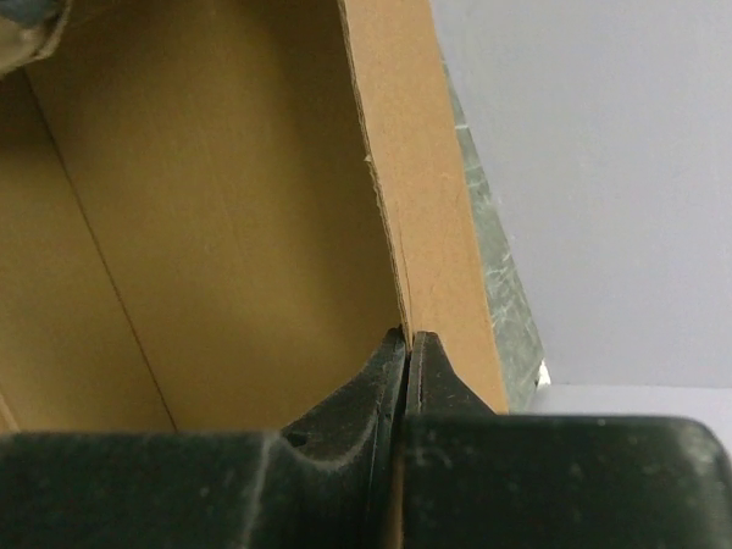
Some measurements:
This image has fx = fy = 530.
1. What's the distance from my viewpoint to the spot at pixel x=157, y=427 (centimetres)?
Around 27.0 cm.
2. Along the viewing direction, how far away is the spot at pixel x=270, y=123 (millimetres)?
It's roughly 208 mm from the lens.
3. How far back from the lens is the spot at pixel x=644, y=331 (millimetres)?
Its depth is about 595 mm.
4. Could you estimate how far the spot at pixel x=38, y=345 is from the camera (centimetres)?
The camera is 23.7 cm from the spot at pixel x=38, y=345.
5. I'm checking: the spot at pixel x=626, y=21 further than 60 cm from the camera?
No
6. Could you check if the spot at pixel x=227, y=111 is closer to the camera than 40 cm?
Yes
